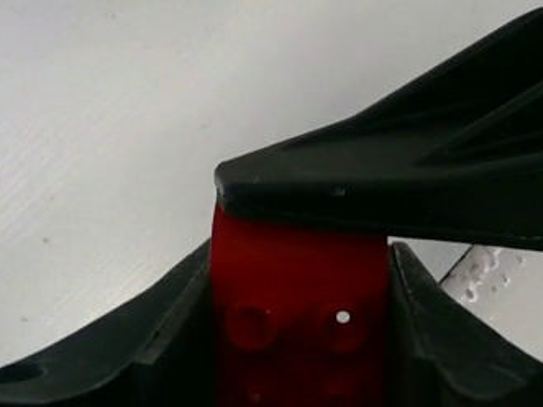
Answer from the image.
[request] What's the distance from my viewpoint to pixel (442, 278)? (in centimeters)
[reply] 41.4 centimeters
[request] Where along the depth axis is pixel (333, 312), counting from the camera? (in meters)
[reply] 0.115 meters
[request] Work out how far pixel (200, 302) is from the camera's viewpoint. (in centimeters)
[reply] 11.1 centimeters
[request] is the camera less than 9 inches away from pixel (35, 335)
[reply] No
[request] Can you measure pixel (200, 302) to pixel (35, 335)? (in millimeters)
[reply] 237 millimeters
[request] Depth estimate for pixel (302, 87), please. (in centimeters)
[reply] 34.8 centimeters
